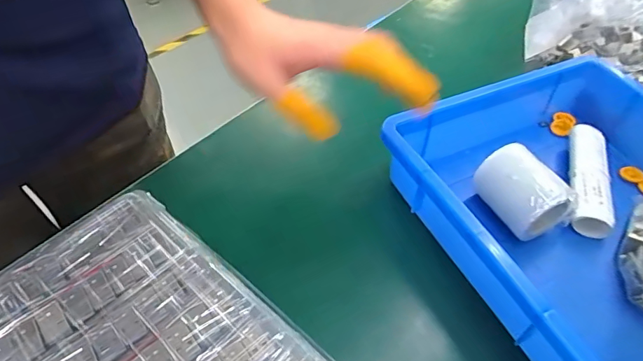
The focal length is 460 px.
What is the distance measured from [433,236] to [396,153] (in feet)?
0.244

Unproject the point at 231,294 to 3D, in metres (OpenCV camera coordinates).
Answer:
(-0.048, 0.061, 0.245)

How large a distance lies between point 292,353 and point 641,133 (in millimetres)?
366

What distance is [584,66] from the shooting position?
1.399 feet

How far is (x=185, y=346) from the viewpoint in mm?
229

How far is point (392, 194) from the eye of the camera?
401 millimetres

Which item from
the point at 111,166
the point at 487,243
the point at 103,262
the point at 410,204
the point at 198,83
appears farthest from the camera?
the point at 198,83

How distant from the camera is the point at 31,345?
0.736 ft

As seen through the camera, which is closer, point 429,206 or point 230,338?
point 230,338

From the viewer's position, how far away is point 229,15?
1.056 feet

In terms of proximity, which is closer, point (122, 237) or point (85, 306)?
point (85, 306)

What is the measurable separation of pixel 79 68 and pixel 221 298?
233 millimetres

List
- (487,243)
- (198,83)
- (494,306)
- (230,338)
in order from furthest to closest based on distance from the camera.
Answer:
(198,83), (494,306), (487,243), (230,338)

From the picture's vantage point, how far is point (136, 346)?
0.742ft

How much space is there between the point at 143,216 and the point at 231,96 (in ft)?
1.787

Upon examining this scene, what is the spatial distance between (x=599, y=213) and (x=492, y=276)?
5.10 inches

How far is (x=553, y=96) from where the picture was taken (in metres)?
0.451

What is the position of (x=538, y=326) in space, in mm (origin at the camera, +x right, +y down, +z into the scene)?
(126, 85, 266)

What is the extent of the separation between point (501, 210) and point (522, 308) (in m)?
0.106

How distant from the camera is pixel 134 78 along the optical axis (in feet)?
1.440

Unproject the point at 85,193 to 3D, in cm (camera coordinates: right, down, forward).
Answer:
(-23.7, 1.3, 46.1)

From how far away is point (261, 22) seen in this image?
32.7cm
